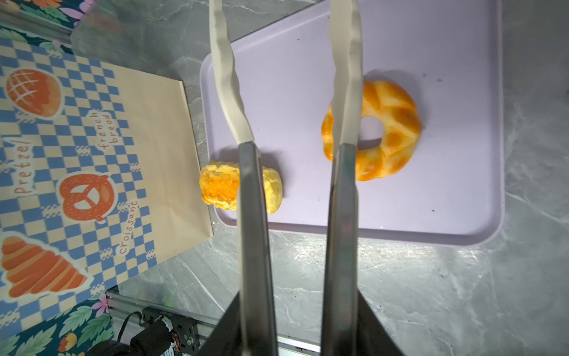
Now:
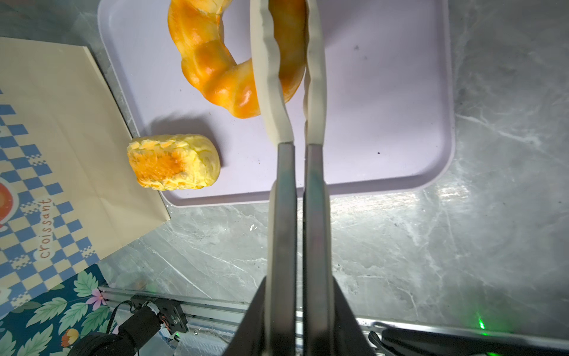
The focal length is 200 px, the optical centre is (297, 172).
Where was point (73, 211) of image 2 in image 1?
[149, 215]
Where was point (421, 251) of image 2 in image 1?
[464, 304]
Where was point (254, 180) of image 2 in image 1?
[310, 214]
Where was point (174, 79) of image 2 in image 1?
[254, 120]
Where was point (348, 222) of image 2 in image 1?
[396, 266]
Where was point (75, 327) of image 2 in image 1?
[75, 331]
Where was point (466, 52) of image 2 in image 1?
[513, 147]
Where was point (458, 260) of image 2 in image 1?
[499, 318]
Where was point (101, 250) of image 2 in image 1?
[159, 255]
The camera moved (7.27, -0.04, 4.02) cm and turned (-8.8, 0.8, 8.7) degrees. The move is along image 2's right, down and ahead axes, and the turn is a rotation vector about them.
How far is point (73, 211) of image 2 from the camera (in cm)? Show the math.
Same point in image 1: (149, 215)
Lens distortion: small
Without the rotation = (149, 215) rotated by (8.8, -0.8, -8.7) degrees = (155, 206)
Parallax in x = 155 - 73 = 82 px
Pixels from centre = 155 - 297 = -142 px
Depth = (focal length · move right - pixels from centre · move ahead) / parallax = (200 · 7.27 - (-142) · 4.02) / 82 = (1454 - (-570.84)) / 82 = 2024.84 / 82 = 24.7 cm
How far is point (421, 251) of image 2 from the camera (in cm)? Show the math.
Same point in image 1: (464, 304)
Lens distortion: small, but non-square pixels can throw off triangulation
Estimated depth ≈ 19.2 cm
